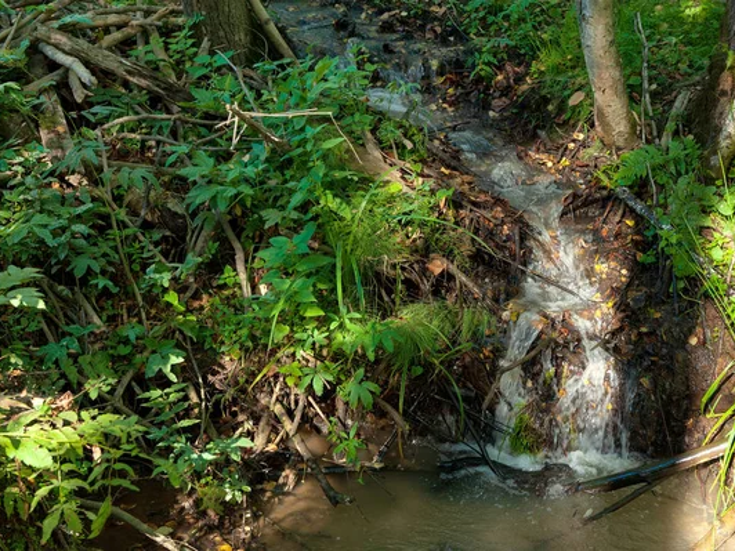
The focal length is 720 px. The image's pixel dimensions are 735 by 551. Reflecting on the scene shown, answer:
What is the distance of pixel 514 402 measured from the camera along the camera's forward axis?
4.71 meters

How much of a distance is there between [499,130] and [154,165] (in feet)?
10.7

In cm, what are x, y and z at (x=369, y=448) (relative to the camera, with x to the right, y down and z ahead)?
(1, 106, 445)

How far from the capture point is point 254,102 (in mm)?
4916

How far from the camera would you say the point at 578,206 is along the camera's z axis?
5.55 metres

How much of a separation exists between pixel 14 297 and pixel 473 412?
2.72m

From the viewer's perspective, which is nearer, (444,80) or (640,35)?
(640,35)

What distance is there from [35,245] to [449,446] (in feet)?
8.94

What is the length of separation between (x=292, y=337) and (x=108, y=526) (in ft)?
4.58

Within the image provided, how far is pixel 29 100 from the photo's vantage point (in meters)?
4.54

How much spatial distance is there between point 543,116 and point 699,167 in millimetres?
1664

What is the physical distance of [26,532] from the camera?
3.10 m

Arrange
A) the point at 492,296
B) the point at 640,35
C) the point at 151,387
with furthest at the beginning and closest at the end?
the point at 640,35
the point at 492,296
the point at 151,387

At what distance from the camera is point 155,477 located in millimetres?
3965

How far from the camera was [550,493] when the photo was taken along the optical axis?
4.30 metres

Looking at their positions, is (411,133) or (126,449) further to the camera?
(411,133)

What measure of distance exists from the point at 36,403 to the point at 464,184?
11.0 feet

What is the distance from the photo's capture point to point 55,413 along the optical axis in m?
3.28

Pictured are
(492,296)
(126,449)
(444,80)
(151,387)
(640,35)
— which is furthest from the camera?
(444,80)

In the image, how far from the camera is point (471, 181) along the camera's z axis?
5519mm

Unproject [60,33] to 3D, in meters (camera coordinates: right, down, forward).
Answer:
(-2.12, -1.67, 4.97)

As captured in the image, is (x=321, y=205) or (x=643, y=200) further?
(x=643, y=200)

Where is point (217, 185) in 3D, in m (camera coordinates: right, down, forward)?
(-0.90, -0.54, 4.32)
